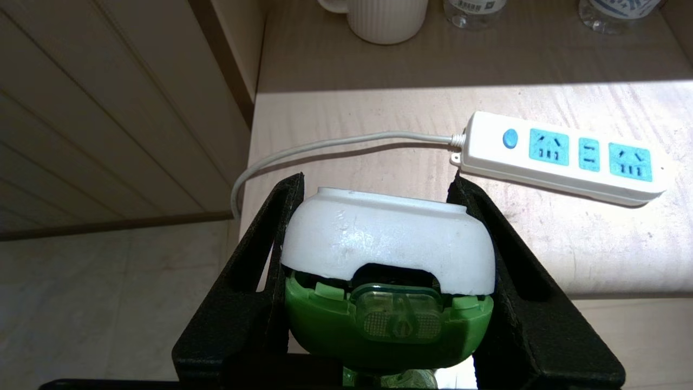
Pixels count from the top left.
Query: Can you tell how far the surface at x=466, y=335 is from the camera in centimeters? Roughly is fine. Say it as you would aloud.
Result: Seven centimetres.
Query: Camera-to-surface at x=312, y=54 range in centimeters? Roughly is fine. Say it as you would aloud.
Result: Forty centimetres.
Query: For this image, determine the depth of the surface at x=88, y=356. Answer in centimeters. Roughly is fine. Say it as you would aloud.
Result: One hundred one centimetres.
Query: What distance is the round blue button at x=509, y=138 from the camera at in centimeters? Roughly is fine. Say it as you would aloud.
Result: Thirty centimetres.
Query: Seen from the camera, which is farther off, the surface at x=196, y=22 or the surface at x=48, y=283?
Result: The surface at x=48, y=283.
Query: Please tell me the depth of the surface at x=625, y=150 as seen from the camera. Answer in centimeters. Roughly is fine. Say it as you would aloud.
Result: Thirty centimetres.
